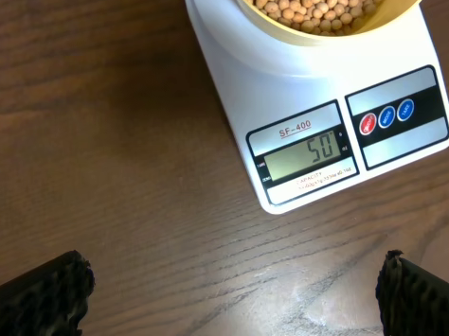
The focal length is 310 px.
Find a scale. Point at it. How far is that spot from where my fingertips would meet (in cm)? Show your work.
Where the fingertips would meet: pixel (235, 275), depth: about 9.5 cm
Scale: pixel (337, 109), depth: about 21.0 cm
Ahead = object depth - fingertip depth = 21.0 - 9.5 = 11.5 cm
Right of the fingertips: about 6.9 cm
Down from the fingertips: about -7.3 cm
Straight-line distance = sqrt(ahead^2 + right^2 + down^2) = sqrt(11.5^2 + 6.9^2 + (-7.3)^2) = 15.3 cm
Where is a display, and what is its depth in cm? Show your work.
Pixel: (314, 150)
Edge pixels: (268, 168), (336, 142)
Apparent span = sqrt((336 - 268)^2 + (168 - 142)^2) = 73 px
Physical span: about 5.1 cm
Distance from the camera = focal length * physical span / apparent span = 310 * 5.1 / 73 = 21.7 cm
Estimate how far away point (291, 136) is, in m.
0.209
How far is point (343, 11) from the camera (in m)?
0.180
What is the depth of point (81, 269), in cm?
9.6
